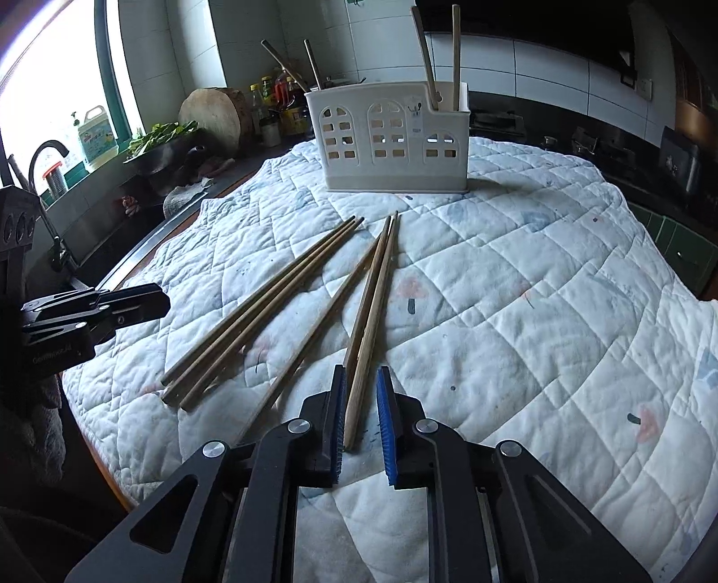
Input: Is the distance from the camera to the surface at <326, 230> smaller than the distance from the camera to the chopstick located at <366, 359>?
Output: No.
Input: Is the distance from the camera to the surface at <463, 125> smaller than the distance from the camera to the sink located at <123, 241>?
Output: Yes.
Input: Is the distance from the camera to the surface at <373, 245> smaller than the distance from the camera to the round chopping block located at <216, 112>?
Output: Yes.
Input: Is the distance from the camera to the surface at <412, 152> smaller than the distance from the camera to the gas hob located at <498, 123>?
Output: Yes.
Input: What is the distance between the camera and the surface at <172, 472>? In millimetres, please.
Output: 122
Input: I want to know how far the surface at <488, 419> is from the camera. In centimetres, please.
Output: 12.9
